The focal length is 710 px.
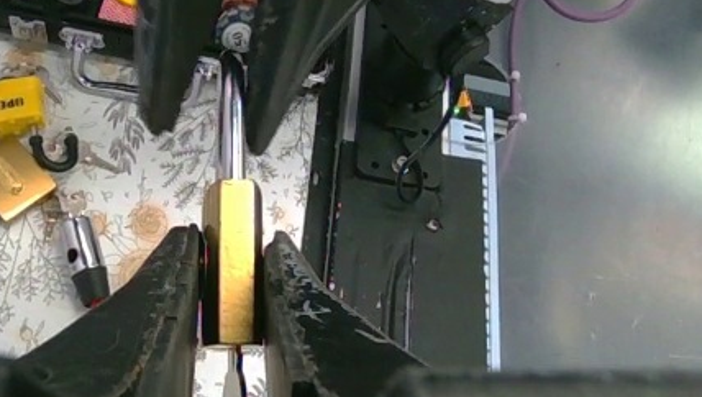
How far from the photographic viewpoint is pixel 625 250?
1.997 ft

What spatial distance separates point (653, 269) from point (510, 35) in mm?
235

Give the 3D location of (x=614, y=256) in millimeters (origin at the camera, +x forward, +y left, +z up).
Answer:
(604, -206, -45)

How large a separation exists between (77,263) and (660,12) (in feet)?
1.993

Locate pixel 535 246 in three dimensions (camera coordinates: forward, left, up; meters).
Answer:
(0.586, -0.141, -0.037)

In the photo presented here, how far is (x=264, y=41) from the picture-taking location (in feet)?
0.452

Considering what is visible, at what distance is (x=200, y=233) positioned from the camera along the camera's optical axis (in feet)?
0.452

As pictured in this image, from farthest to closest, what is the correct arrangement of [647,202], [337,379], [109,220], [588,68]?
1. [588,68]
2. [647,202]
3. [109,220]
4. [337,379]

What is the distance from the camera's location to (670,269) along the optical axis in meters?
0.613

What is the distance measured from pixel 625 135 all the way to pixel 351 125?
0.252 meters

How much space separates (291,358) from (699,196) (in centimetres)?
64.7

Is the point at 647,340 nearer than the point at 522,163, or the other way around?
the point at 647,340

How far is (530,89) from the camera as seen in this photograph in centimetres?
65.4

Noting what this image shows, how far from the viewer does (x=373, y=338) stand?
9.1cm

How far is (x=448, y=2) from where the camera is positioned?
483mm

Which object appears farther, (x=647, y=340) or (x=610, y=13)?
(x=610, y=13)

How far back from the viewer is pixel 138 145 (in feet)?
1.731

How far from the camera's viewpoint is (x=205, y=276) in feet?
0.427

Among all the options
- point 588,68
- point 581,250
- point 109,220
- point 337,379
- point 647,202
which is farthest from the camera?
point 588,68

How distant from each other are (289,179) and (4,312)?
0.230m

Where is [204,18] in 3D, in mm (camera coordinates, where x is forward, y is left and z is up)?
(157, 34, 41)

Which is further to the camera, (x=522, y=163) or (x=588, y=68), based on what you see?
(x=588, y=68)

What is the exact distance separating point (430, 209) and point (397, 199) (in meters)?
0.027
